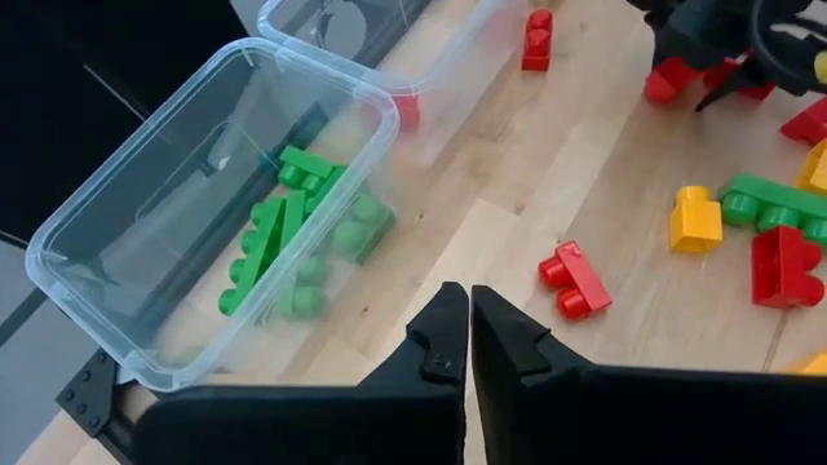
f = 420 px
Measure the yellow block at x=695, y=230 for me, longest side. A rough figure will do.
59 mm
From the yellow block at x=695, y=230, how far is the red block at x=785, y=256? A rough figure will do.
67 mm
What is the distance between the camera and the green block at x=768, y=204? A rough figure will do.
361 mm
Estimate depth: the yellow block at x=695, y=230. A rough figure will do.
357 mm
